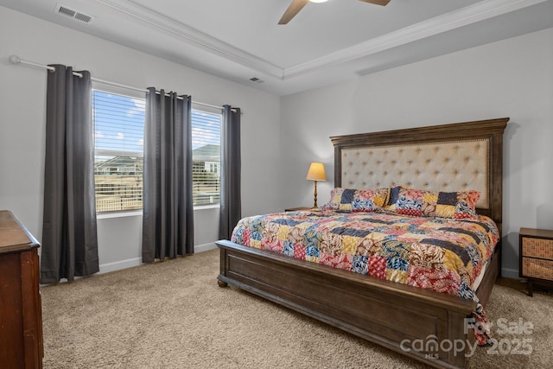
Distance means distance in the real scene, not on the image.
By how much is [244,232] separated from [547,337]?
2.29 meters

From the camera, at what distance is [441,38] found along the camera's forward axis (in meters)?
3.15

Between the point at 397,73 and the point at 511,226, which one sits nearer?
the point at 511,226

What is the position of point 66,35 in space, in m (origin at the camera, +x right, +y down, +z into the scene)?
(-2.12, -1.49, 2.98)

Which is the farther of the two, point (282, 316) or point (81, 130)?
point (81, 130)

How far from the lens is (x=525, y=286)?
2867mm

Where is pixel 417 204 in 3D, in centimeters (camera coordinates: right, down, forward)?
(152, 21, 320)

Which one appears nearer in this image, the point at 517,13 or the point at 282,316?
the point at 282,316

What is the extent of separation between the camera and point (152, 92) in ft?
11.7

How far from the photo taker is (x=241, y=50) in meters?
3.79

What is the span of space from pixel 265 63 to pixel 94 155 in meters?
2.50

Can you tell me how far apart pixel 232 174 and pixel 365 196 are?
1.99 metres

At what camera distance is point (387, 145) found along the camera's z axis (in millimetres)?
4004

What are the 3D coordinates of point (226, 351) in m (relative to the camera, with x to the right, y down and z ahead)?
(-0.30, 1.02, 1.81)

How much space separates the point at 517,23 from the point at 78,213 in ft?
15.5

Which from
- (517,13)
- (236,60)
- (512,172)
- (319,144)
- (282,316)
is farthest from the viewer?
(319,144)

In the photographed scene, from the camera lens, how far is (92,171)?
3.13 meters

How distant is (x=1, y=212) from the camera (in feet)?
7.45

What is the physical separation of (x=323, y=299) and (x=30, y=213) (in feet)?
9.17

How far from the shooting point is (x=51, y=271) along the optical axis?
2.84 meters

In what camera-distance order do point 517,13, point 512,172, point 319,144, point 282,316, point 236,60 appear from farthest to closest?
point 319,144, point 236,60, point 512,172, point 517,13, point 282,316

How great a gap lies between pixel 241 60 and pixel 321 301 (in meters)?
3.13

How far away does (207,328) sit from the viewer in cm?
207
